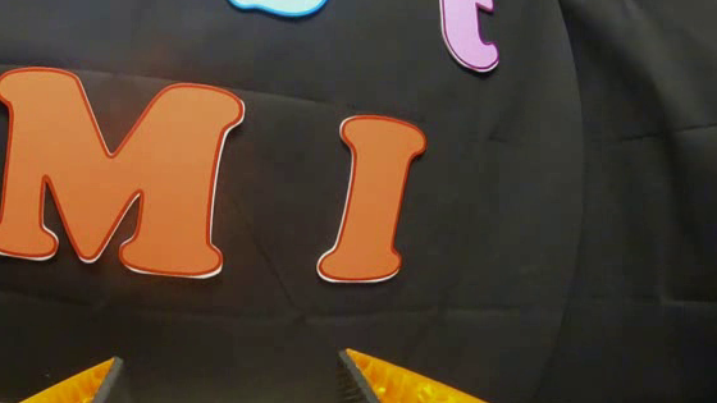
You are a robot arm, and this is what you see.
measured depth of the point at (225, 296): 23.5 inches
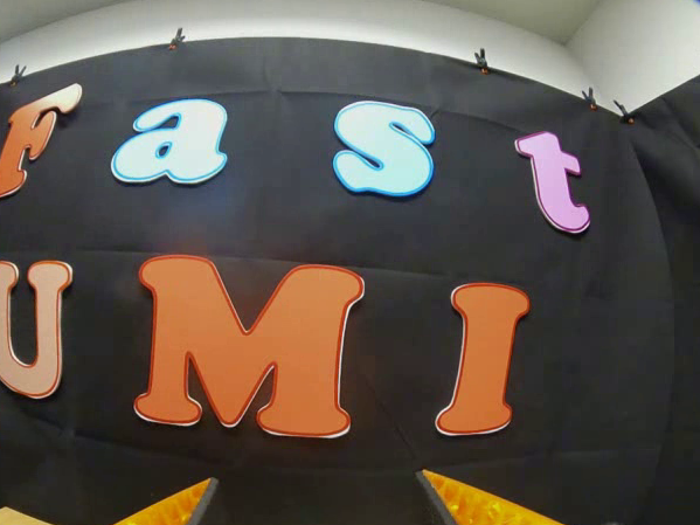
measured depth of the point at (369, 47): 29.5 inches
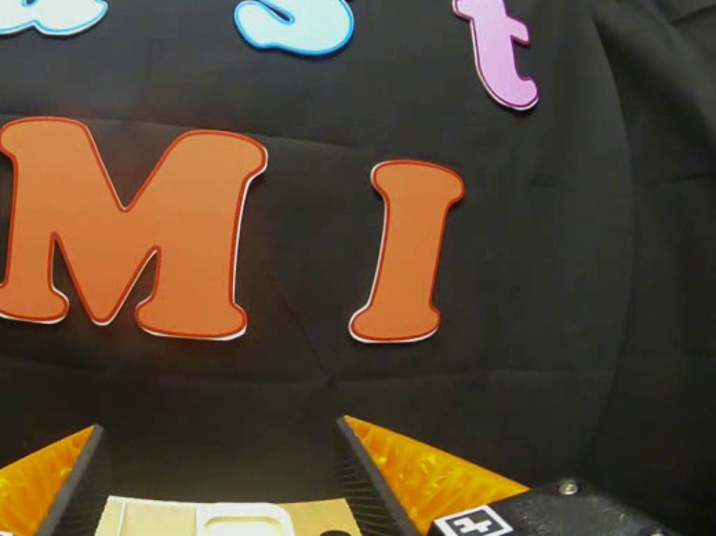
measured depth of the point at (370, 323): 26.2 inches
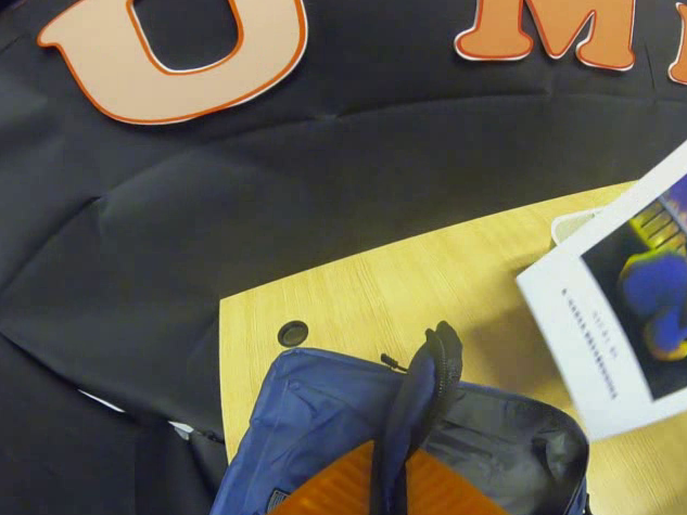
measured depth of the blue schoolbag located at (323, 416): 14.0 inches
